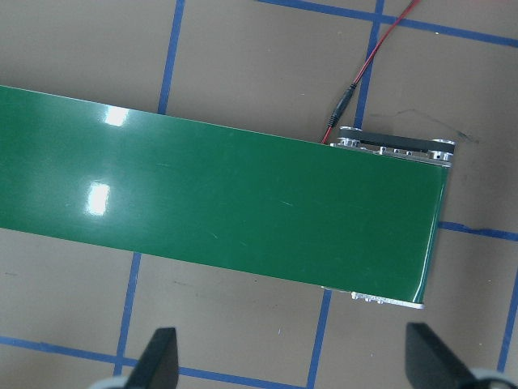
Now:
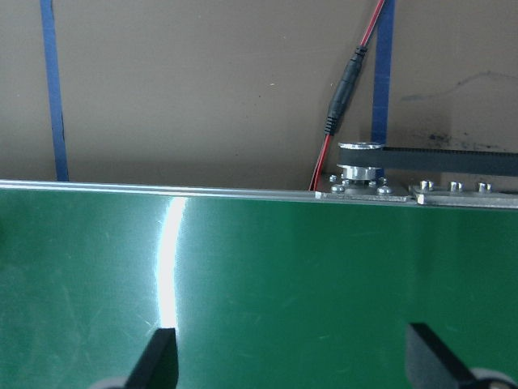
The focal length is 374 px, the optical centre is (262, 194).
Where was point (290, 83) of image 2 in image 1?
[313, 95]
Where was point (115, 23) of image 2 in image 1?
[218, 42]
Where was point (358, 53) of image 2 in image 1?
[352, 86]
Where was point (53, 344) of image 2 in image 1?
[154, 216]
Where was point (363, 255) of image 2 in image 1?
[349, 178]
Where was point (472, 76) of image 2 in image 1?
[405, 110]
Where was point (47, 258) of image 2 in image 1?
[167, 160]
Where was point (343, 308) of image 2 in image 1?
[335, 206]
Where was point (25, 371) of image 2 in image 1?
[127, 234]
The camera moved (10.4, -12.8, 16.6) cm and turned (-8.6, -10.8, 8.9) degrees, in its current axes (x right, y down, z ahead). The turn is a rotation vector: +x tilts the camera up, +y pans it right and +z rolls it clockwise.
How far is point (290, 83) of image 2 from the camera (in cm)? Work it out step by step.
In image 1: (313, 95)
Lens distortion: small
Without the rotation = (313, 95) rotated by (8.6, 10.8, -8.9) degrees = (370, 13)
Shift in x = 370 - 290 = 80 px
Pixels from centre = 370 - 262 = 108 px
Depth = (focal length * move right - pixels from centre * move ahead) / shift = (374 * 10.4 - 108 * 16.6) / 80 = (3889.6 - 1792.8) / 80 = 2096.8 / 80 = 26.2 cm
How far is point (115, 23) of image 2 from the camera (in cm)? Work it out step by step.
In image 1: (218, 42)
Lens distortion: small
Without the rotation = (218, 42) rotated by (8.6, 10.8, -8.9) degrees = (259, -22)
Shift in x = 259 - 115 = 144 px
Pixels from centre = 259 - 262 = -3 px
Depth = (focal length * move right - pixels from centre * move ahead) / shift = (374 * 10.4 - (-3) * 16.6) / 144 = (3889.6 - (-49.8)) / 144 = 3939.4 / 144 = 27.4 cm
